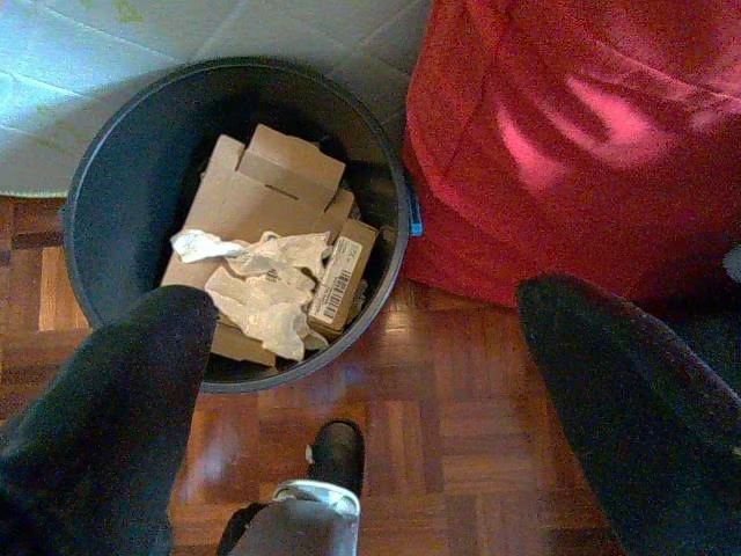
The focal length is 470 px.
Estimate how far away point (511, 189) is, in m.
0.344
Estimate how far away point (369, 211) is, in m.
0.543
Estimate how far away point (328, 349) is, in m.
0.408
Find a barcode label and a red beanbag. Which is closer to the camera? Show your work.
Barcode label: pixel (339, 278), depth: about 54.0 cm
Red beanbag: pixel (578, 129), depth: about 27.3 cm
Comparison: 27.3 < 54.0
Answer: red beanbag
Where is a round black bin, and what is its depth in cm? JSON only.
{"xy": [129, 150], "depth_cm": 45.5}
